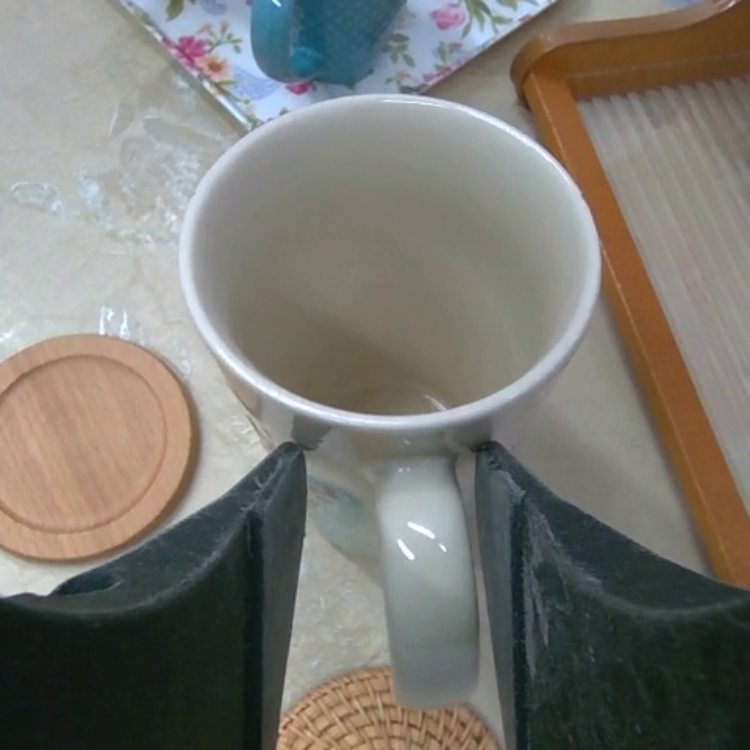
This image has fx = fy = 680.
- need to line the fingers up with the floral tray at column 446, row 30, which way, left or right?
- Going by the photo, right.
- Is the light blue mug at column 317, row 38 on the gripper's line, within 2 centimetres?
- no
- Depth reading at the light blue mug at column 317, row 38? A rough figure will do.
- Around 28 centimetres.
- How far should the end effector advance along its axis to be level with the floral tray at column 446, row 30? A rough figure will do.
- Approximately 28 centimetres.
